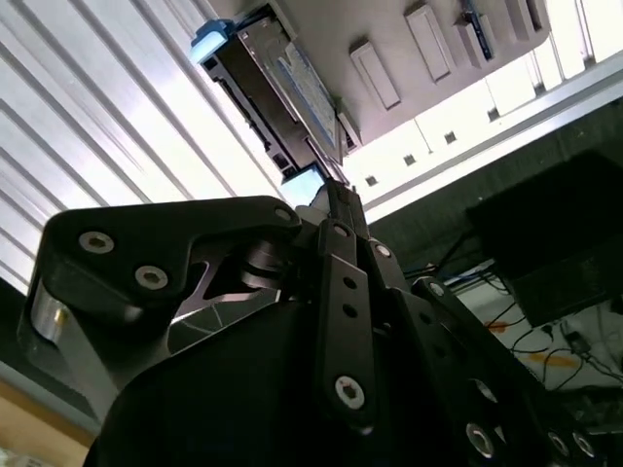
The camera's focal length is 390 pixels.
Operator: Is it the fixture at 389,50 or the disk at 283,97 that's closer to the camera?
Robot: the disk
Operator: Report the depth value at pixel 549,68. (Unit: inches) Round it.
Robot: 12 inches
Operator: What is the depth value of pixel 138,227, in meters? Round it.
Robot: 0.08 meters
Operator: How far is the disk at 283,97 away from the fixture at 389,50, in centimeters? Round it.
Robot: 16 centimeters
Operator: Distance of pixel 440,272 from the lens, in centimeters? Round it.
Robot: 138 centimeters
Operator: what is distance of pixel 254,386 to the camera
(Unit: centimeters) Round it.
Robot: 7 centimeters
